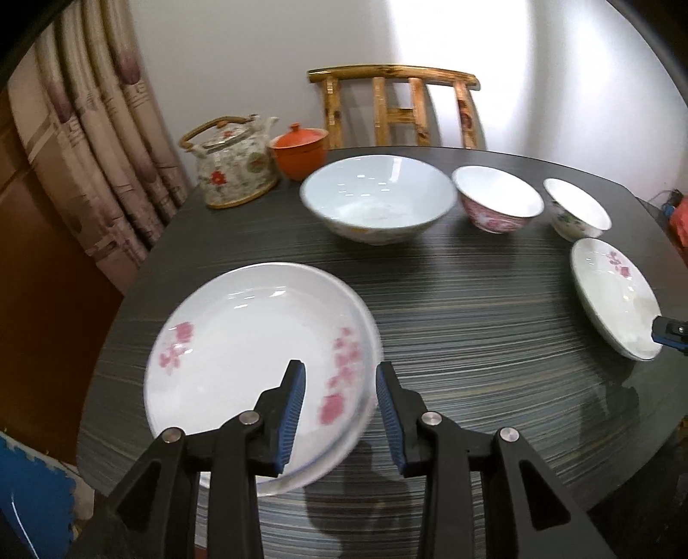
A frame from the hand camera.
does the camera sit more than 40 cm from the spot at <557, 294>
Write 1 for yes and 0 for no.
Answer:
0
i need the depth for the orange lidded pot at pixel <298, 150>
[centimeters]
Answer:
32.3 cm
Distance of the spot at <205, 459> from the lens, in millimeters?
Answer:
61 mm
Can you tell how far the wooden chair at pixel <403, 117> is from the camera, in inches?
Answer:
19.4 in
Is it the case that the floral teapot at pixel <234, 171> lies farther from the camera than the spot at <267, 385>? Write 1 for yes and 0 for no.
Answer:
1
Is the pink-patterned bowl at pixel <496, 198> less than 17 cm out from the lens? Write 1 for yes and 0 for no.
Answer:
0
